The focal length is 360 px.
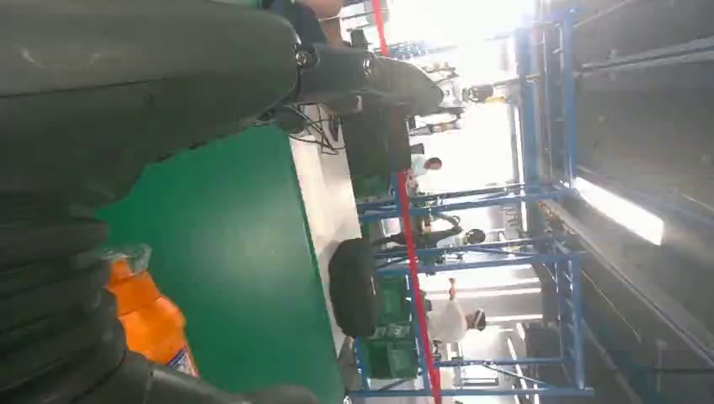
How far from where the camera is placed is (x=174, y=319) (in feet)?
1.107

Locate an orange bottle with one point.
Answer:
(151, 324)
